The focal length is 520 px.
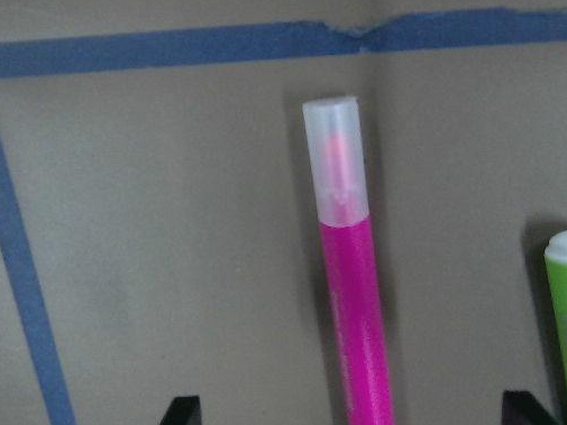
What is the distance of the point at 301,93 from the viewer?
153 millimetres

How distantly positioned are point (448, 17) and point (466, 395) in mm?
129

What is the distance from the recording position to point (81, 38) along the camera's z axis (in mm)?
154

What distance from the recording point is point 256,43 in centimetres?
15.0

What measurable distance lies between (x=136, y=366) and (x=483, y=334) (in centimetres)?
12.3

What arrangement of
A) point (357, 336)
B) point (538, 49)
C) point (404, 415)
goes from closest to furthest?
1. point (538, 49)
2. point (357, 336)
3. point (404, 415)

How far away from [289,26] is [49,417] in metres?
0.168

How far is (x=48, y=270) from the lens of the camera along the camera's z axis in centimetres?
18.1

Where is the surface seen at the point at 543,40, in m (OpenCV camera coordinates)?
(0.072, -0.048, 0.142)

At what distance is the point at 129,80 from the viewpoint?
156mm

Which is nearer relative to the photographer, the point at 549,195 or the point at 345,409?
the point at 549,195

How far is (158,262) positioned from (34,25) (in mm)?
80

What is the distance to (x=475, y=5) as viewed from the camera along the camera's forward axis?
0.463ft

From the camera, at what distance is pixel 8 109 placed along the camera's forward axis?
0.533 feet

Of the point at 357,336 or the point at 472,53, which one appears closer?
the point at 472,53

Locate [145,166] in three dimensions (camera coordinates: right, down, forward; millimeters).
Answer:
(-43, -14, 165)

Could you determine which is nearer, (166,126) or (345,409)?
(166,126)

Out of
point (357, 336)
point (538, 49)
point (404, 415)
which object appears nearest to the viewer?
point (538, 49)

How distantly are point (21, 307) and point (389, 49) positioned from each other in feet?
0.492

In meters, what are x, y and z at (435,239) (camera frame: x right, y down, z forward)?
(0.049, 0.009, 0.165)

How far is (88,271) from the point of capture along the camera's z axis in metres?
0.180

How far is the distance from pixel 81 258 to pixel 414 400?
127 mm

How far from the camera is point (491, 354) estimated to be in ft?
0.583
